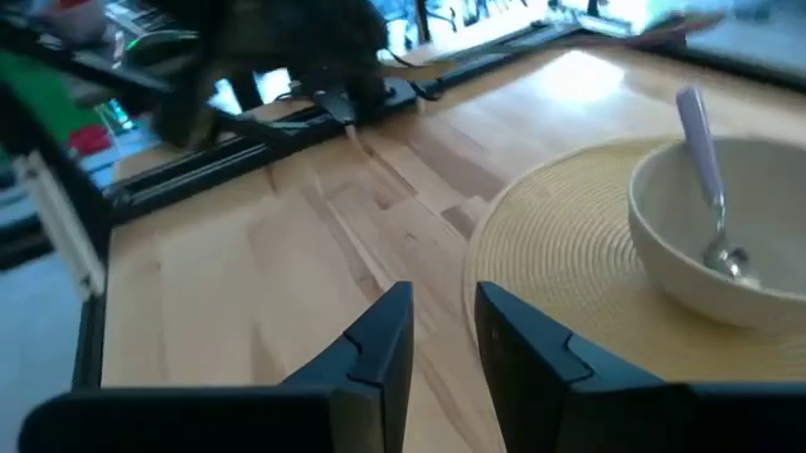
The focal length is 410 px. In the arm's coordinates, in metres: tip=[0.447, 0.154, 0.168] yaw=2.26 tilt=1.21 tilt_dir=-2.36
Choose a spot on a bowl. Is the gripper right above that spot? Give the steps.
Bowl: at (733, 234)
Spot straight below the gripper: below the picture
Error right in the picture ~ 0.192 m
Error up in the picture ~ 0.149 m
Picture right, in the arm's axes = (cos(yaw), sin(yaw)) = (cos(2.26), sin(2.26)) = (-0.636, 0.772)
Picture up, in the arm's axes = (-sin(yaw), cos(yaw)) = (-0.772, -0.636)
Move = error right * picture right + error up * picture up = 0.192 * (-0.636, 0.772) + 0.149 * (-0.772, -0.636) = (-0.237, 0.053) m
Target = tip + move = (0.447, 0.154) + (-0.237, 0.053) = (0.210, 0.207) m
Length of the move = sqrt((-0.237)**2 + 0.053**2) = 0.243 m
Lined up (within 0.02 m)? 0.243 >= 0.02, so no
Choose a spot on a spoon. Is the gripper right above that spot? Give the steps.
Spoon: at (705, 176)
Spot straight below the gripper: below the picture
Error right in the picture ~ 0.175 m
Error up in the picture ~ 0.170 m
Picture right, in the arm's axes = (cos(yaw), sin(yaw)) = (cos(2.26), sin(2.26)) = (-0.636, 0.772)
Picture up, in the arm's axes = (-sin(yaw), cos(yaw)) = (-0.772, -0.636)
Move = error right * picture right + error up * picture up = 0.175 * (-0.636, 0.772) + 0.170 * (-0.772, -0.636) = (-0.243, 0.027) m
Target = tip + move = (0.447, 0.154) + (-0.243, 0.027) = (0.204, 0.181) m
Length of the move = sqrt((-0.243)**2 + 0.027**2) = 0.244 m
Lined up (within 0.02 m)? 0.244 >= 0.02, so no
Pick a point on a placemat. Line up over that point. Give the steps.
Placemat: at (568, 277)
Spot straight below the gripper: below the picture
Error right in the picture ~ 0.073 m
Error up in the picture ~ 0.143 m
Picture right, in the arm's axes = (cos(yaw), sin(yaw)) = (cos(2.26), sin(2.26)) = (-0.636, 0.772)
Picture up, in the arm's axes = (-sin(yaw), cos(yaw)) = (-0.772, -0.636)
Move = error right * picture right + error up * picture up = 0.073 * (-0.636, 0.772) + 0.143 * (-0.772, -0.636) = (-0.157, -0.035) m
Target = tip + move = (0.447, 0.154) + (-0.157, -0.035) = (0.290, 0.119) m
Length of the move = sqrt((-0.157)**2 + (-0.035)**2) = 0.161 m
Lined up before the move (within 0.02 m)? 0.161 >= 0.02, so no
